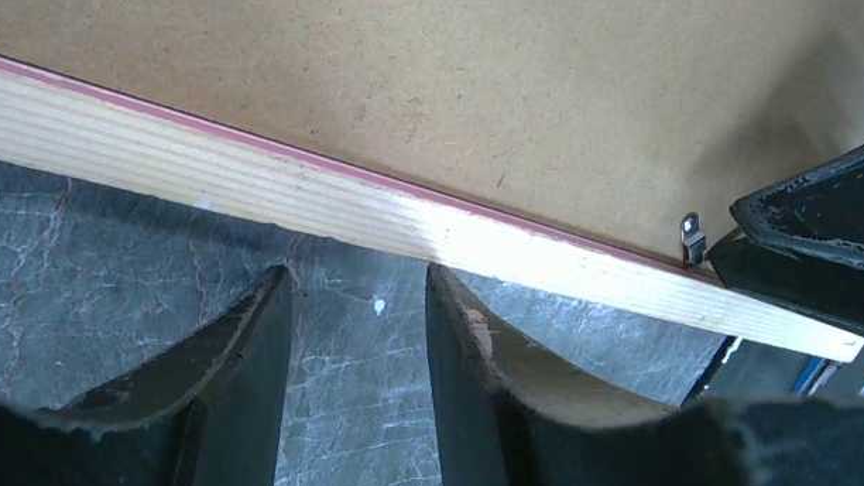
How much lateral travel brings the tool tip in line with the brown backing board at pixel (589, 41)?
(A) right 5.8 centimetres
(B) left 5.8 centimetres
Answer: (A)
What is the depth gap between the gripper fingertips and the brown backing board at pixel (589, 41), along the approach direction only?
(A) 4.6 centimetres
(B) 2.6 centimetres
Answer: (A)
